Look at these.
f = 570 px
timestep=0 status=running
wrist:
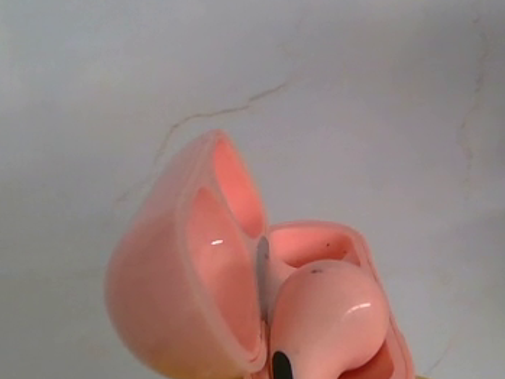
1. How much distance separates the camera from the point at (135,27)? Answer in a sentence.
The photo places the point at (135,27) at a depth of 12.9 inches.
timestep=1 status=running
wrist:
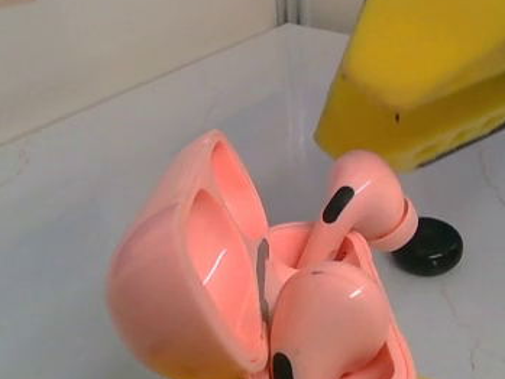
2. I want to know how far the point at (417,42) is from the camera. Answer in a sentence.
Relative to the camera, the point at (417,42) sits at a depth of 3.8 inches.
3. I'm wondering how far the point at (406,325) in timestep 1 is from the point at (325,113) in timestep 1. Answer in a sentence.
The actual distance between the point at (325,113) in timestep 1 and the point at (406,325) in timestep 1 is close to 9.3 inches.
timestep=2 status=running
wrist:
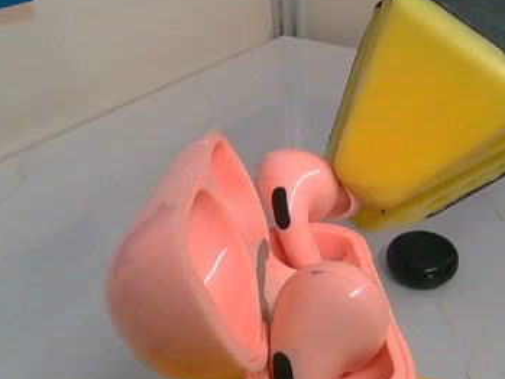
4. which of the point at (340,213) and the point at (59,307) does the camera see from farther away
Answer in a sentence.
Ranking the point at (340,213) and the point at (59,307) by depth, the farther comes out as the point at (59,307).
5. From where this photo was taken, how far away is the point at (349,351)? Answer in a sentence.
The point at (349,351) has a depth from the camera of 2.8 inches.
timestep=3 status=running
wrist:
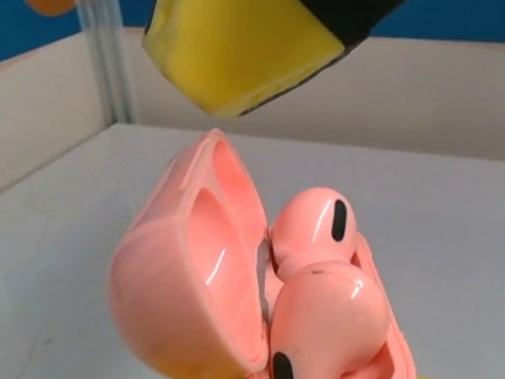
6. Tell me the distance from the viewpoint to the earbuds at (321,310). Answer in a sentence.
The earbuds at (321,310) lie at roughly 2.6 inches from the camera.
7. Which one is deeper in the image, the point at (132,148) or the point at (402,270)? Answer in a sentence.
Of the pair the point at (402,270) and the point at (132,148), the one farther out is the point at (132,148).
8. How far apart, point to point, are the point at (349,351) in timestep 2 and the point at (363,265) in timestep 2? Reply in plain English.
Straight-line distance, the point at (349,351) in timestep 2 to the point at (363,265) in timestep 2: 0.8 inches.
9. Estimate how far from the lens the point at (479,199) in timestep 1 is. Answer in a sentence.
The point at (479,199) in timestep 1 is at a depth of 17.2 inches.
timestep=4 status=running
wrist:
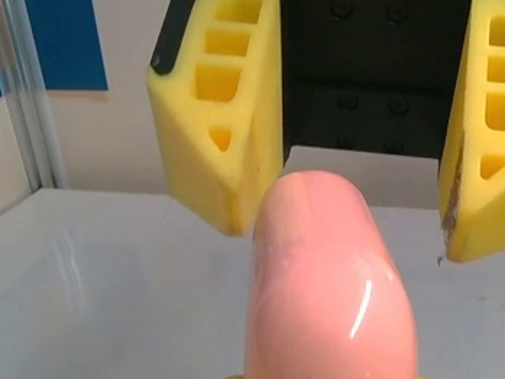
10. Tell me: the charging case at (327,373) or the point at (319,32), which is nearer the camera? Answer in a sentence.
Comparing the charging case at (327,373) with the point at (319,32), the nearer to the camera is the charging case at (327,373).
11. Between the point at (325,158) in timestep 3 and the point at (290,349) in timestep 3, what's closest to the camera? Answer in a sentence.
The nearer to the camera, of the point at (325,158) in timestep 3 and the point at (290,349) in timestep 3, is the point at (290,349) in timestep 3.
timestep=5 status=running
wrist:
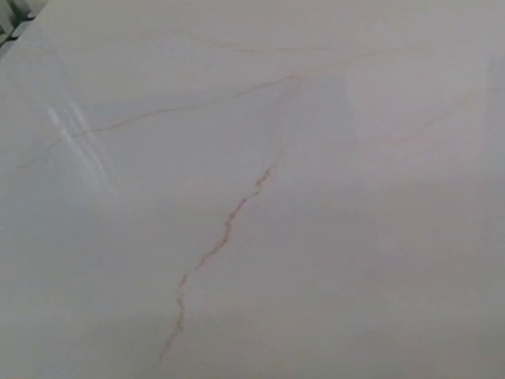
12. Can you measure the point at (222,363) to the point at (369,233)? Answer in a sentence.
The point at (222,363) and the point at (369,233) sit about 2.8 inches from each other.
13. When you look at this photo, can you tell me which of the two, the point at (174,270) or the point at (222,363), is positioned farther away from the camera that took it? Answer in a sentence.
From the camera's viewpoint, the farther of the point at (174,270) and the point at (222,363) is the point at (174,270).
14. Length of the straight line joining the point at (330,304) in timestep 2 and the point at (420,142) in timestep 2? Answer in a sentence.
The estimated distance from the point at (420,142) in timestep 2 to the point at (330,304) in timestep 2 is 1.8 inches.
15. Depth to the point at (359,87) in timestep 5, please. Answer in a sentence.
The distance from the camera to the point at (359,87) in timestep 5 is 10.9 inches.
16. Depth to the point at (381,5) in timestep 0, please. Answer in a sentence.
The point at (381,5) in timestep 0 has a depth from the camera of 14.5 inches.
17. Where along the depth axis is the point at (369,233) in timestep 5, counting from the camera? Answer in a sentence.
The estimated depth of the point at (369,233) in timestep 5 from the camera is 8.3 inches.
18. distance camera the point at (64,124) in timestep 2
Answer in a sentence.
The point at (64,124) in timestep 2 lies at roughly 26.2 inches from the camera.
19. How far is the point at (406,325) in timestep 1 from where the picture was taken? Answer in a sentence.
The estimated depth of the point at (406,325) in timestep 1 from the camera is 13.1 inches.
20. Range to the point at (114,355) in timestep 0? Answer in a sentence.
The depth of the point at (114,355) in timestep 0 is 8.9 inches.
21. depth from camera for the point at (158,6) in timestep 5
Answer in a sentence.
The range from the camera to the point at (158,6) in timestep 5 is 15.9 inches.
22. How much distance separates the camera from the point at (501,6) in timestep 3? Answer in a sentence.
The z-distance from the camera to the point at (501,6) in timestep 3 is 24.8 inches.
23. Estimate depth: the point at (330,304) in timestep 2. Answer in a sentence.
The photo places the point at (330,304) in timestep 2 at a depth of 2.8 inches.
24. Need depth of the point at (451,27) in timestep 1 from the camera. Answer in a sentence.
The point at (451,27) in timestep 1 appears at a camera distance of 3.7 inches.
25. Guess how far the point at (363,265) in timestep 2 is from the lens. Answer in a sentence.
From the lens, the point at (363,265) in timestep 2 is about 3.5 inches away.
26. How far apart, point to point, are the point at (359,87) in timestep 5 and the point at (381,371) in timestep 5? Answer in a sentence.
The distance of the point at (359,87) in timestep 5 from the point at (381,371) in timestep 5 is about 5.9 inches.
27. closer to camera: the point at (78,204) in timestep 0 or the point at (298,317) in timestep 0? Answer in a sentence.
For the point at (78,204) in timestep 0 versus the point at (298,317) in timestep 0, closer to the camera is the point at (298,317) in timestep 0.
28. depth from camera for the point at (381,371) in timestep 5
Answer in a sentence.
In camera coordinates, the point at (381,371) in timestep 5 has a depth of 6.7 inches.
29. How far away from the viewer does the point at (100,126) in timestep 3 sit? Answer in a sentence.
In camera coordinates, the point at (100,126) in timestep 3 has a depth of 35.1 inches.
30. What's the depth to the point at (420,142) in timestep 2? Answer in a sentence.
The depth of the point at (420,142) in timestep 2 is 4.1 inches.
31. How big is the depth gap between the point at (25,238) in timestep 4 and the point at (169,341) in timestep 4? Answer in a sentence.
The range offset of the point at (25,238) in timestep 4 beyond the point at (169,341) in timestep 4 is 8.0 inches.
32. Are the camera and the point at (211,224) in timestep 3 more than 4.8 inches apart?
nope
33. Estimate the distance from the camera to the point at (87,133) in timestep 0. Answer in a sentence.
The camera is separated from the point at (87,133) in timestep 0 by 11.1 inches.
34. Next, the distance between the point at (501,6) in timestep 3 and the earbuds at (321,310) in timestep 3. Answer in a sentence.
The point at (501,6) in timestep 3 and the earbuds at (321,310) in timestep 3 are 26.3 inches apart.
